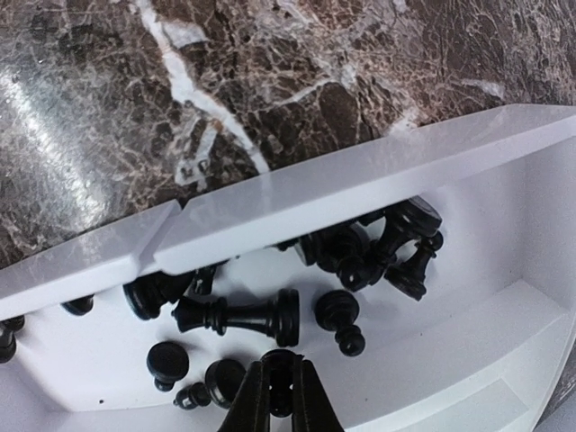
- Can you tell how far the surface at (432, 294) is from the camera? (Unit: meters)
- 0.110 meters or so.
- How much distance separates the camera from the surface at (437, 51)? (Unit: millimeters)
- About 85 millimeters from the camera.
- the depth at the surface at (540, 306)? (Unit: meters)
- Roughly 0.097 meters.
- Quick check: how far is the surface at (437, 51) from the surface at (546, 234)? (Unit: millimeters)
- Around 85 millimeters.
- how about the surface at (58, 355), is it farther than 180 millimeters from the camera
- No.
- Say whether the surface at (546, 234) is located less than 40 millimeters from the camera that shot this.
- No.
